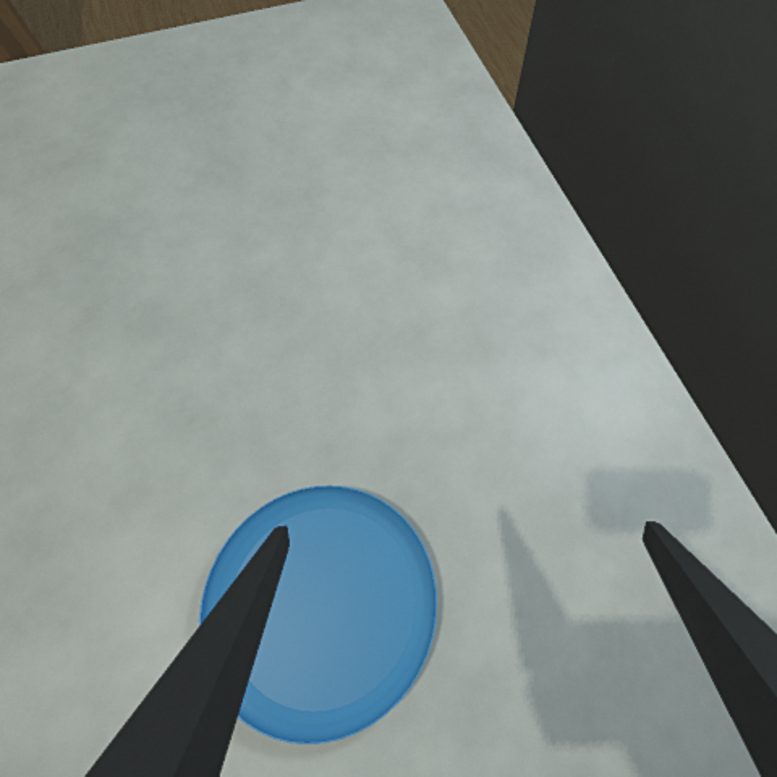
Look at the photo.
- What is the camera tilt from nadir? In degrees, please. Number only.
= 22
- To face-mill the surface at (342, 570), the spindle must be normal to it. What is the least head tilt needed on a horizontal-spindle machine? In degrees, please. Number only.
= 90
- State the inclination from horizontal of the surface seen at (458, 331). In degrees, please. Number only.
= 0
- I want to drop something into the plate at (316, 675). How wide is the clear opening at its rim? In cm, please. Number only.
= 15.9
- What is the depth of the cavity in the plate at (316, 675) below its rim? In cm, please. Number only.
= 1.1
